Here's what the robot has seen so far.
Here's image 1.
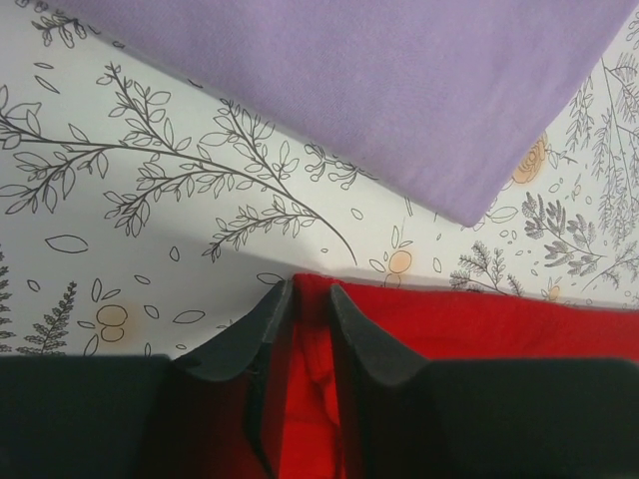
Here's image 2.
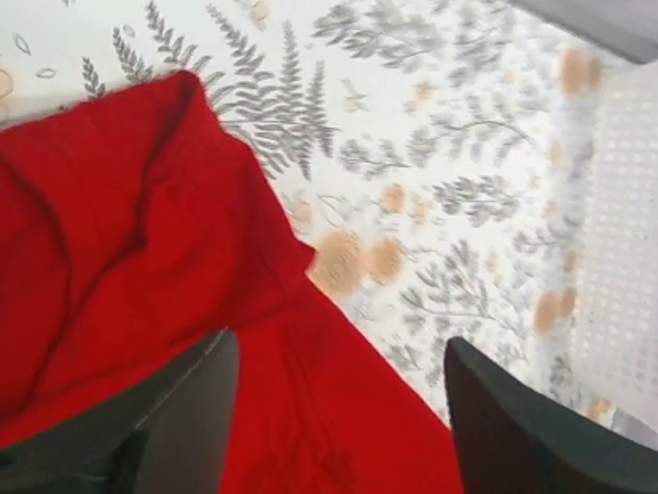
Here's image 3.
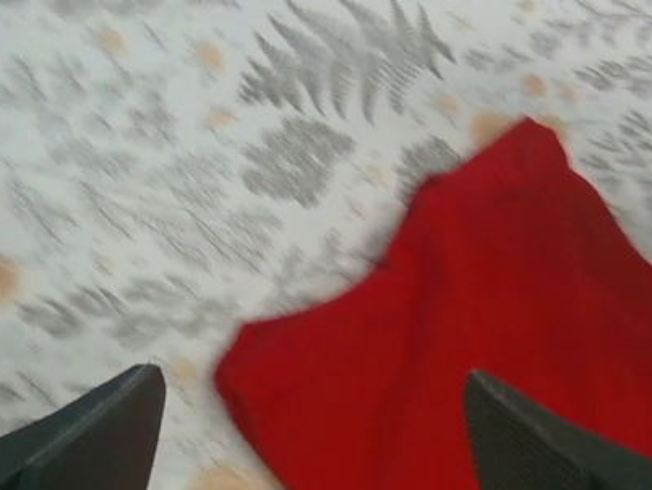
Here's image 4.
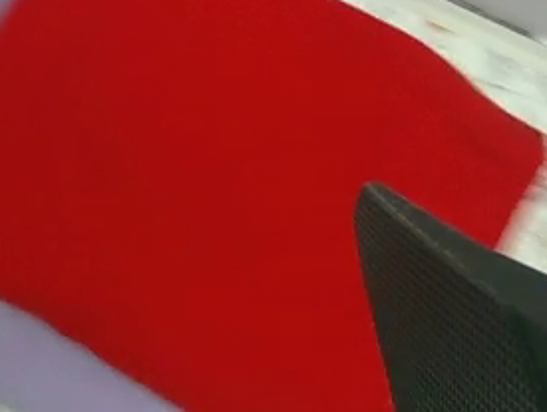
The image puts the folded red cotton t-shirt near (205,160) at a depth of fourteen inches.
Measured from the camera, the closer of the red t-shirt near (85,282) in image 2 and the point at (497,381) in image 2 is the point at (497,381) in image 2.
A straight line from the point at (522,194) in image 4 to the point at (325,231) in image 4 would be four inches long.
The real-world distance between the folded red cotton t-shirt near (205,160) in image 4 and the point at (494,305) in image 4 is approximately eleven inches.
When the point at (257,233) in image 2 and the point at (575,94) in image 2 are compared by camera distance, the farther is the point at (575,94) in image 2.
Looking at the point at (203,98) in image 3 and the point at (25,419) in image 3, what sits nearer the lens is the point at (25,419) in image 3.
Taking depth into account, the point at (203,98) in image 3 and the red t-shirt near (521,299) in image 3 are nine inches apart.
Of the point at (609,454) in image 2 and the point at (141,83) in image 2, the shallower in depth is the point at (609,454) in image 2.
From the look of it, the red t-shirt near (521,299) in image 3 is fourteen inches from the camera.
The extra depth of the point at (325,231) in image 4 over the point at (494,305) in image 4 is eleven inches.
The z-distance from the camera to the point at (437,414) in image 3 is thirteen inches.
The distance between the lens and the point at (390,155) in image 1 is five inches.
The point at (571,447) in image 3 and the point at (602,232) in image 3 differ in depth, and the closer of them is the point at (571,447) in image 3.
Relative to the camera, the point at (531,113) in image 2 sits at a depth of nineteen inches.
